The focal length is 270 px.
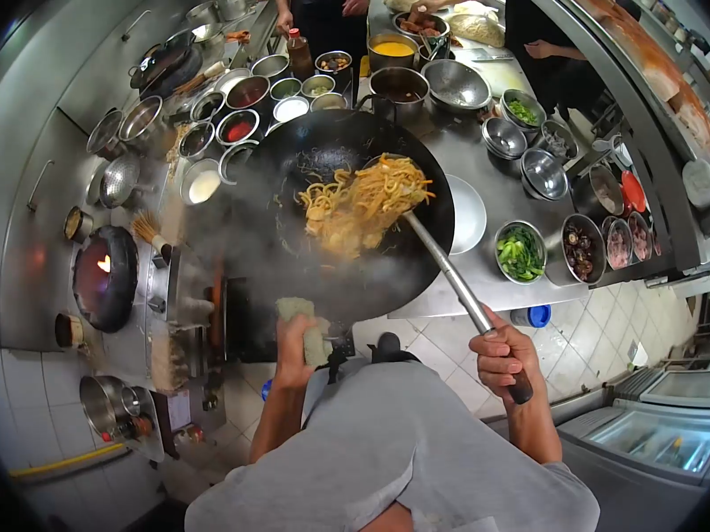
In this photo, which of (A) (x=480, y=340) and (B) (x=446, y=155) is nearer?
(A) (x=480, y=340)

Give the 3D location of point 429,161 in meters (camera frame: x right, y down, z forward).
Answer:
(0.161, -0.228, 0.548)

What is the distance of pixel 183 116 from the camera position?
3.400 ft

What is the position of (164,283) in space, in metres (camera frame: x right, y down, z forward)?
(-0.633, 0.065, 0.745)

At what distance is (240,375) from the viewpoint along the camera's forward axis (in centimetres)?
140.7

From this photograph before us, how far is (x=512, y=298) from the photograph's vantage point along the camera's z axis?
0.64m

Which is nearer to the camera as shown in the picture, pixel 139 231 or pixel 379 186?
pixel 379 186

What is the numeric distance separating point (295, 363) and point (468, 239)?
497mm

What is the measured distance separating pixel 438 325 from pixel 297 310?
3.693 feet

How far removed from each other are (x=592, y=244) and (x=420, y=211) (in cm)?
55.0

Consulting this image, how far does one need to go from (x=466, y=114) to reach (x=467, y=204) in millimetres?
330

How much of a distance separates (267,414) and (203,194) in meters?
0.71

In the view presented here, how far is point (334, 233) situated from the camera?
56.8 centimetres

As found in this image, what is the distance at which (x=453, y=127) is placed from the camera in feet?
2.39

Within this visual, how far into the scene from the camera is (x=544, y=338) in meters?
1.40

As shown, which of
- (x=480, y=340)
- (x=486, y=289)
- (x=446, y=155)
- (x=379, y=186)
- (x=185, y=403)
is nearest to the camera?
(x=480, y=340)

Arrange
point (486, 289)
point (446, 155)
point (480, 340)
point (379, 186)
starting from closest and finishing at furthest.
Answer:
point (480, 340) < point (379, 186) < point (486, 289) < point (446, 155)

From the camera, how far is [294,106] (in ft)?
2.61

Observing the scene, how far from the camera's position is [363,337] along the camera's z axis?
1380 millimetres

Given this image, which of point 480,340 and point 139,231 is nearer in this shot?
point 480,340

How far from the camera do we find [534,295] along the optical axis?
627 millimetres

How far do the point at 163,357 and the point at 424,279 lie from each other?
84.2 cm

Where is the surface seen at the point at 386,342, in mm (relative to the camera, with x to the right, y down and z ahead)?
(166, 407, 1403)
